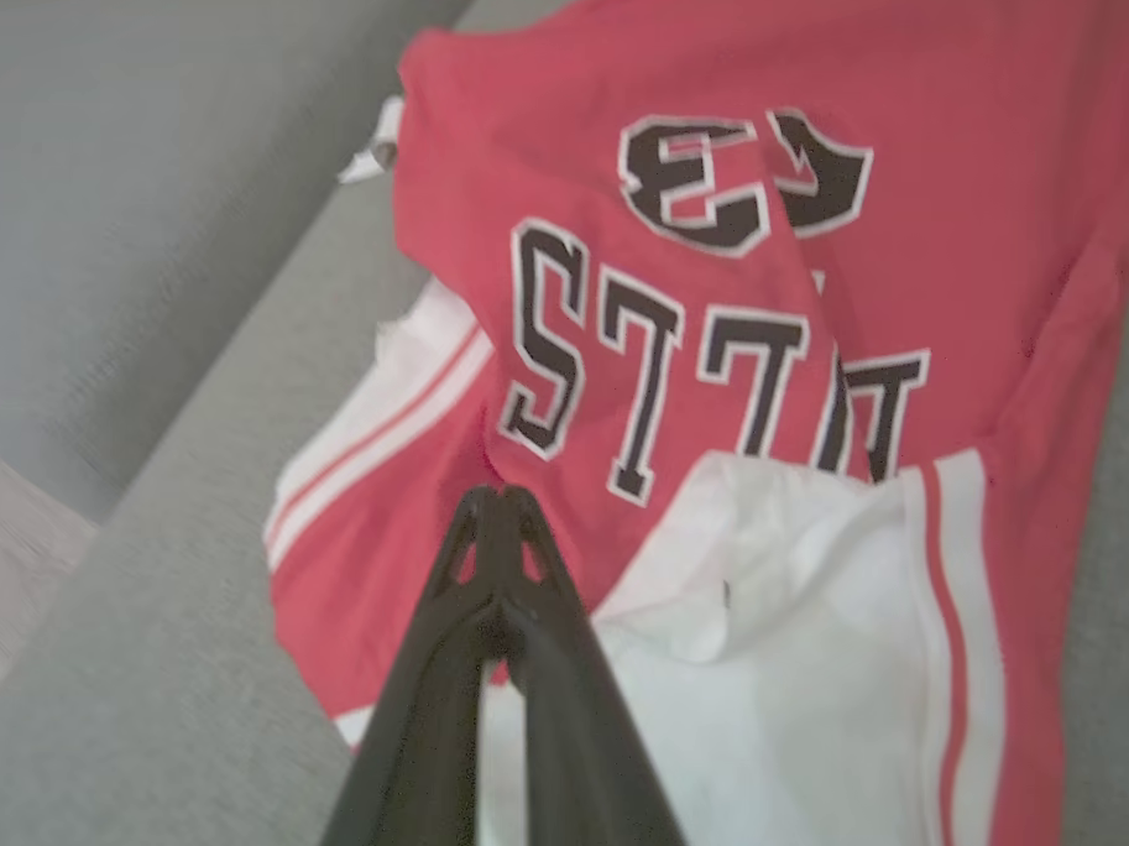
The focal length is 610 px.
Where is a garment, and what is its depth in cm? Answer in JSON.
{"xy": [701, 235], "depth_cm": 17.2}
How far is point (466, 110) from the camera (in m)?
0.269
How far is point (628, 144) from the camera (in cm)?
20.3
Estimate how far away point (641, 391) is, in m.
0.179
